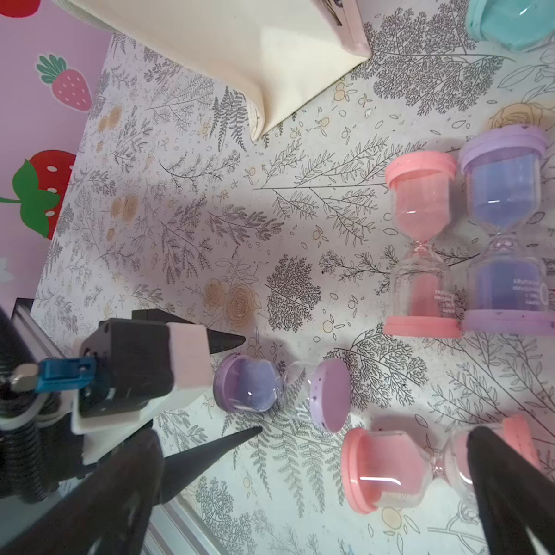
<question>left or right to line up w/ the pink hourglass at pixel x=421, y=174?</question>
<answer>right</answer>
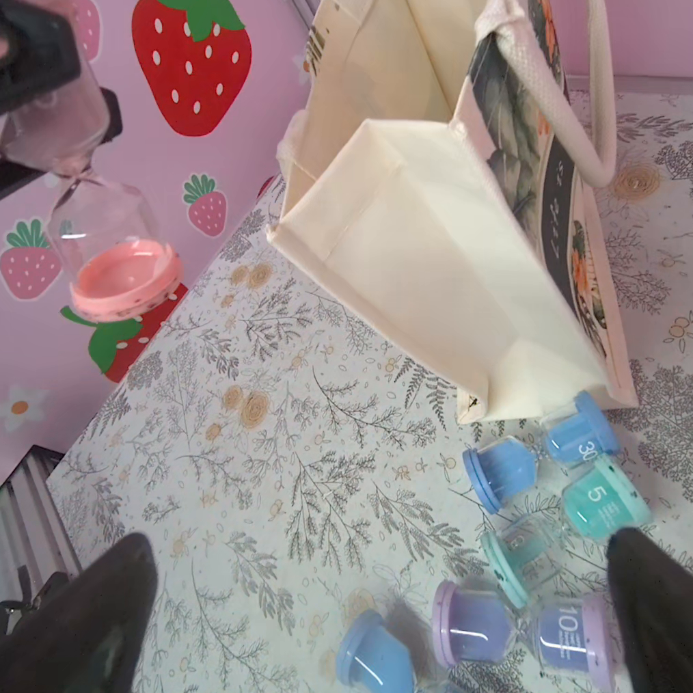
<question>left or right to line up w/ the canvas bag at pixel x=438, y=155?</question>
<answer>right</answer>
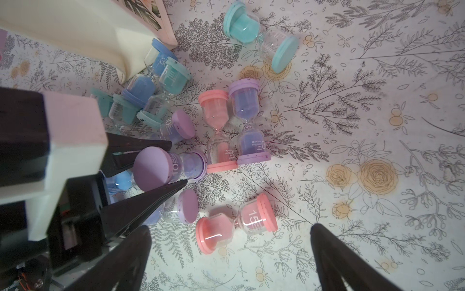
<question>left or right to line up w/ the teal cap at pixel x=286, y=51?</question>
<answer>right</answer>
